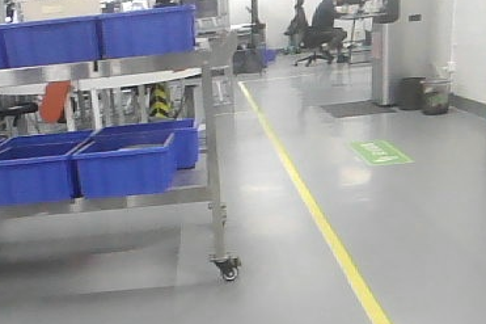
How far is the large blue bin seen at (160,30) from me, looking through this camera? About 235.2 cm.
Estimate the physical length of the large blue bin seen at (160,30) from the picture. About 34.0 cm.
